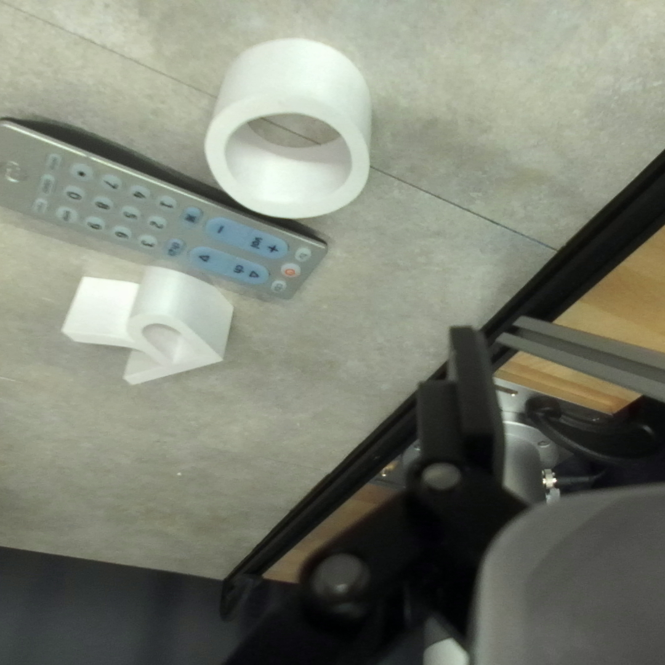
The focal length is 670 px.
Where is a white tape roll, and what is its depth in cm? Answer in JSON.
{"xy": [292, 77], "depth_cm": 25.3}
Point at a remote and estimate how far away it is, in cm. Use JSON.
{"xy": [63, 176], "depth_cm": 28.9}
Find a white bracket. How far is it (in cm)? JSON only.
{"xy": [165, 314], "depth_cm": 34.5}
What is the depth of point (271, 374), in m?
0.459
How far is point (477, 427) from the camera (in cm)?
11.6
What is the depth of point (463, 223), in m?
0.353
